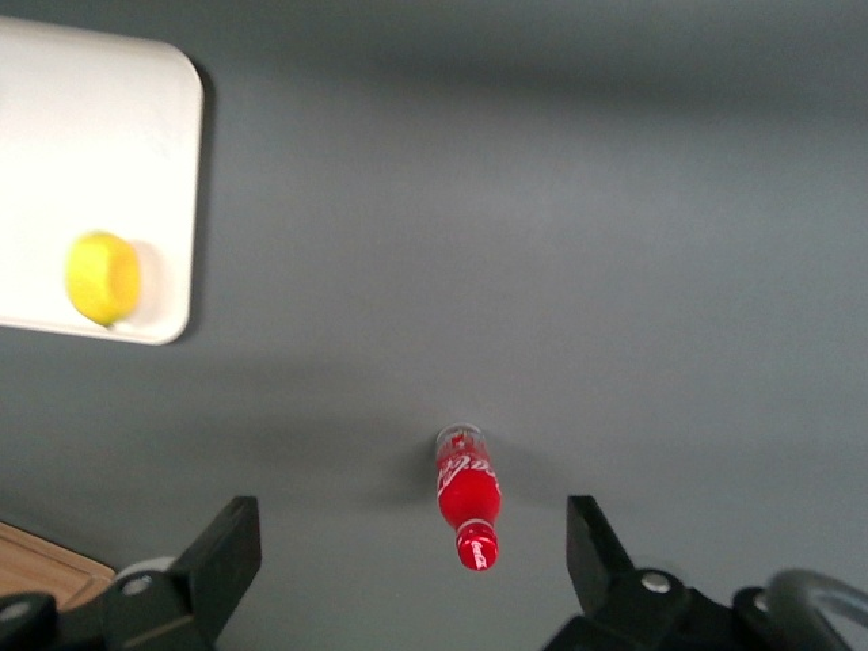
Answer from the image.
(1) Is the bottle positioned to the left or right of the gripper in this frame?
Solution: right
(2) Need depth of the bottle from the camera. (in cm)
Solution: 39.1
